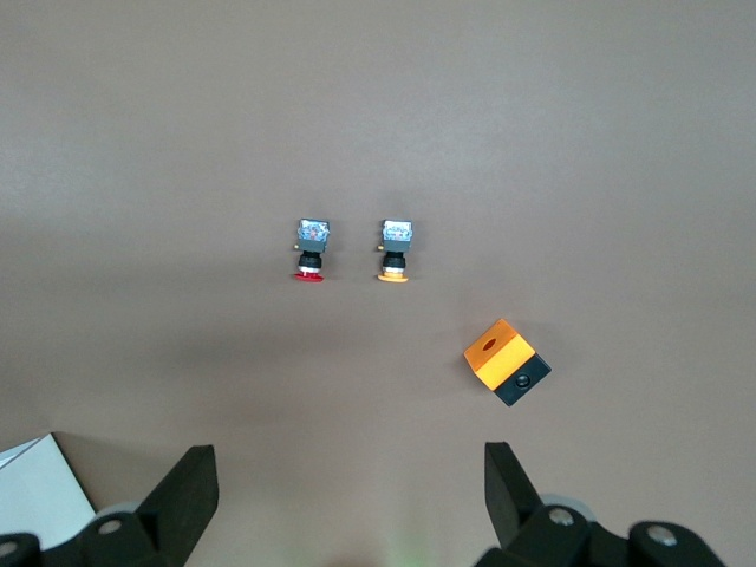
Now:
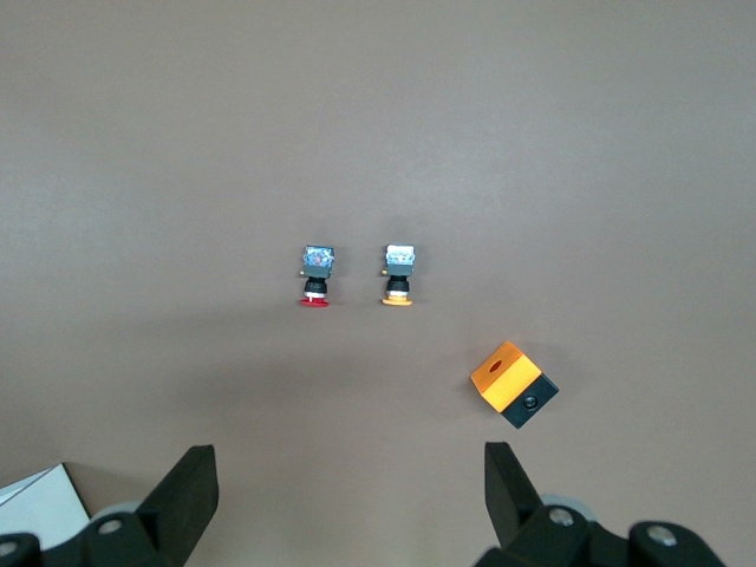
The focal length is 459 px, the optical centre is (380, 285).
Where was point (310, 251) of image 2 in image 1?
[305, 224]
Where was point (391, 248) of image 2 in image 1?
[388, 224]
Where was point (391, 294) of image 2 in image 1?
[387, 270]
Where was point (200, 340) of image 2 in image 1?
[191, 313]
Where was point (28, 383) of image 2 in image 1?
[13, 353]
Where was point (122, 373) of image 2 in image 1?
[110, 345]
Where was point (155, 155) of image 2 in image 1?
[141, 118]
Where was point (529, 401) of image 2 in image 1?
[522, 379]
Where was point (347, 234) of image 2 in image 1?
[343, 207]
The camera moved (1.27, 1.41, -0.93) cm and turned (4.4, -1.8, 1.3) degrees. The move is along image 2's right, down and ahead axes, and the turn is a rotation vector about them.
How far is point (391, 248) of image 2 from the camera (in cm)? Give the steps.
Match in image 1: (388, 224)
Lens distortion: small
Corrected for the turn = (388, 224) rotated by (-4.4, 1.8, -1.3) degrees = (401, 259)
Parallax in y = 259 - 248 = 11 px
Pixels from centre = 259 - 285 = -26 px
Depth = (focal length * move down - pixels from centre * move ahead) / parallax = (459 * 1.41 - (-26) * (-0.93)) / 11 = (647.19 - 24.18) / 11 = 623.01 / 11 = 56.6 cm
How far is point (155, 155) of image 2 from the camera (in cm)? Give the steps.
Match in image 1: (141, 118)
Lens distortion: small
Corrected for the turn = (141, 118) rotated by (-4.4, 1.8, -1.3) degrees = (161, 164)
Parallax in y = 164 - 155 = 9 px, too small to triangulate
Depth ≈ 59.0 cm
